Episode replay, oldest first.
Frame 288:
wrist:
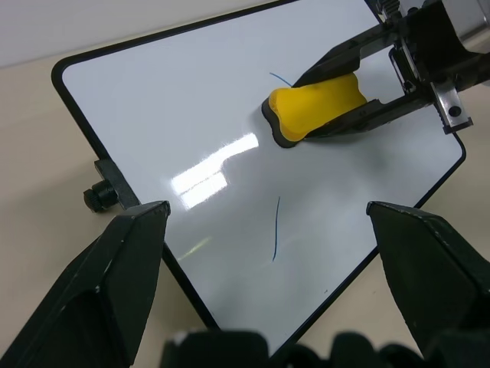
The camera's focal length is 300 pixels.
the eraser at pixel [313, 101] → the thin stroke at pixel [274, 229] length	87 mm
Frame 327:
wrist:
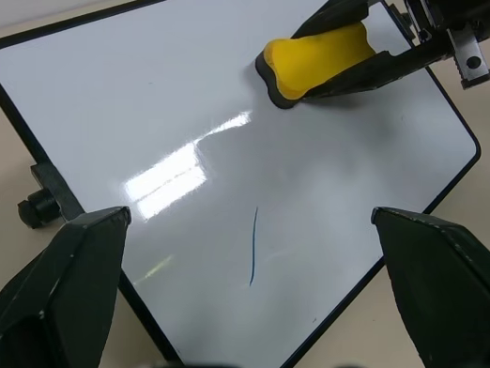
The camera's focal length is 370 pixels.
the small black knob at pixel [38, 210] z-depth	136 mm
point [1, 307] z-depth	58 mm
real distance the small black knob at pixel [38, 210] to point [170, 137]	67 mm
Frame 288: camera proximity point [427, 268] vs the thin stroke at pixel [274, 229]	point [427, 268]
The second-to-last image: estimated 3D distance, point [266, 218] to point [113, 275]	125 mm
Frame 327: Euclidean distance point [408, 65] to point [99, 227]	188 mm
